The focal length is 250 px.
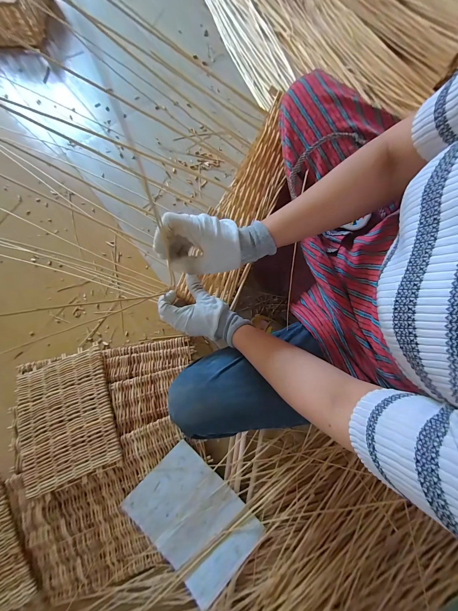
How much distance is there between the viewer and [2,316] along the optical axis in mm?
793

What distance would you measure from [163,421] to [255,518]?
0.339 meters

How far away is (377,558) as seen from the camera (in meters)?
0.584

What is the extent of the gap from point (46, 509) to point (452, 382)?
891 mm

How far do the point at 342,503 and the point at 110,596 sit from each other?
0.602m

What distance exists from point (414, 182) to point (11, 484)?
1033 millimetres

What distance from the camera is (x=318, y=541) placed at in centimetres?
57.1

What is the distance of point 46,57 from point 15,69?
143 mm

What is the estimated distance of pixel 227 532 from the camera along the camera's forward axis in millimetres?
605

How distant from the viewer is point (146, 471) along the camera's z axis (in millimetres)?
637

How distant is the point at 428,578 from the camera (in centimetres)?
55.3

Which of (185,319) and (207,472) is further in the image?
(207,472)

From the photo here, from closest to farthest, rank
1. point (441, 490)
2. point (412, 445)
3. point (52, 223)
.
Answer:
point (441, 490)
point (412, 445)
point (52, 223)

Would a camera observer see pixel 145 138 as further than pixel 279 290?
Yes

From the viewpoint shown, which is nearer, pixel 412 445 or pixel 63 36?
pixel 412 445

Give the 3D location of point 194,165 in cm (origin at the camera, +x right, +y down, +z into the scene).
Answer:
(-13.2, -52.6, 95.7)

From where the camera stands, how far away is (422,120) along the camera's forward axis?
0.274 meters

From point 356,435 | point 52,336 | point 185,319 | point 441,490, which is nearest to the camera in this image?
point 441,490

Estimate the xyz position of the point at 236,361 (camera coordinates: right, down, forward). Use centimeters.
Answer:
(1.2, 9.6, 42.3)

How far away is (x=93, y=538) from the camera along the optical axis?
60.4cm

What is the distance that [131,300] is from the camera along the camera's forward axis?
825 millimetres

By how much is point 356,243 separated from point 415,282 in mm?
254

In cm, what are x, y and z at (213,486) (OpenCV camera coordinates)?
(-3.9, 46.8, 63.3)
